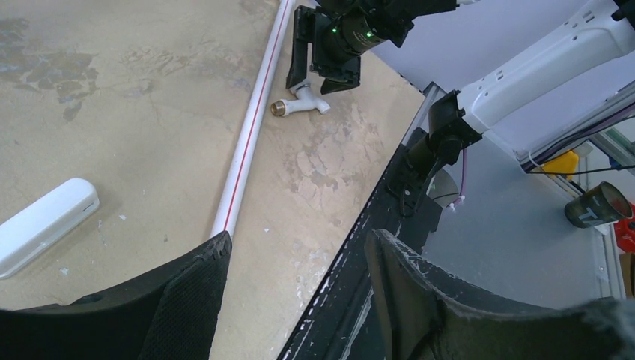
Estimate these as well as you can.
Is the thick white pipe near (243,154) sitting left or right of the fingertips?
left
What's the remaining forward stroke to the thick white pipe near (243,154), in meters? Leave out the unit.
0.240
